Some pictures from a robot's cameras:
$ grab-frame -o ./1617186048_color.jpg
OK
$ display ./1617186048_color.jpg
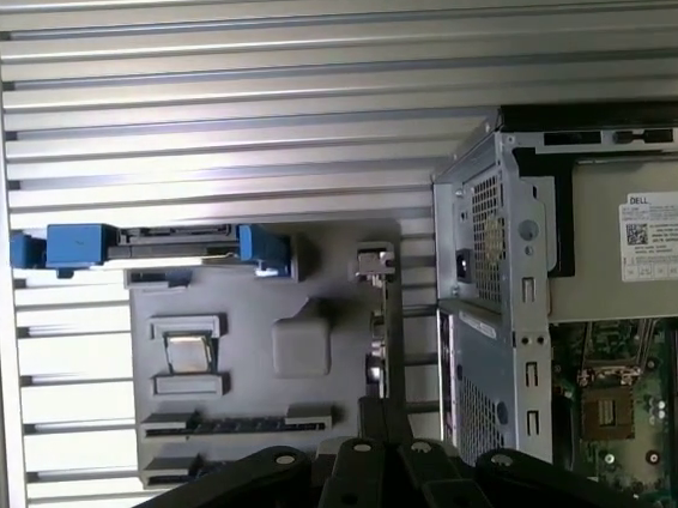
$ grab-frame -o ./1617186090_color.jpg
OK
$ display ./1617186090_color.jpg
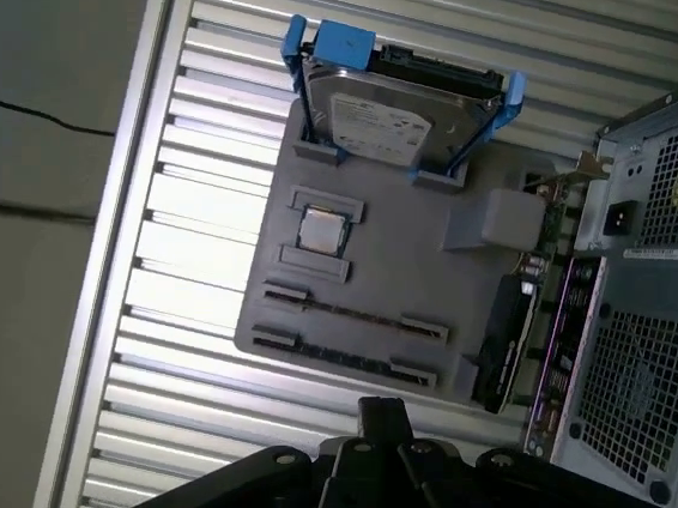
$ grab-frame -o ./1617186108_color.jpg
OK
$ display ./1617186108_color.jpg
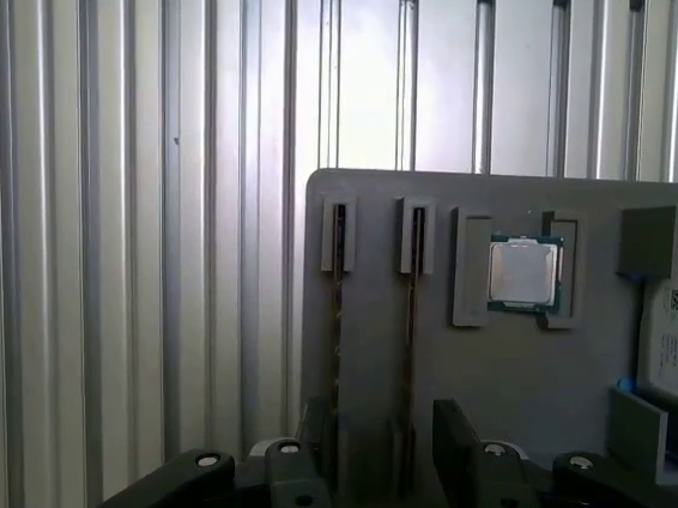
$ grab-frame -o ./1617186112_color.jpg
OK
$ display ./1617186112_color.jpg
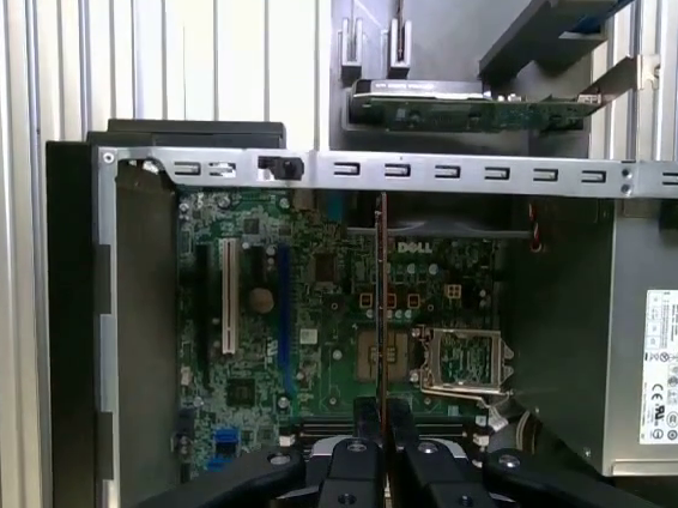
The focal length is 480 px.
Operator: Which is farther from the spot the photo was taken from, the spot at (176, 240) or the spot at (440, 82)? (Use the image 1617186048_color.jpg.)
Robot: The spot at (440, 82)
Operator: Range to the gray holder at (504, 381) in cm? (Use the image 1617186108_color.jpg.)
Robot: 23.9 centimetres
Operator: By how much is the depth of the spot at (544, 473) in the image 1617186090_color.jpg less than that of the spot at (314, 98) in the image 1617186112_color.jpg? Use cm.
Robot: 27.3 centimetres
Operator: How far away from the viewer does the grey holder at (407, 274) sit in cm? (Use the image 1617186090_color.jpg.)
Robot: 37.1 centimetres
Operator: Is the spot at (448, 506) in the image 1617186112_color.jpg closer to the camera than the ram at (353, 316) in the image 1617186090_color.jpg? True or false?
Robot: True
